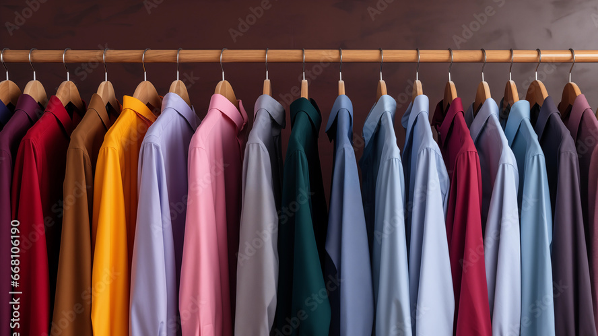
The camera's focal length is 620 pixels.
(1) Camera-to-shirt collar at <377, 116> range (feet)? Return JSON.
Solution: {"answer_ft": 4.7}
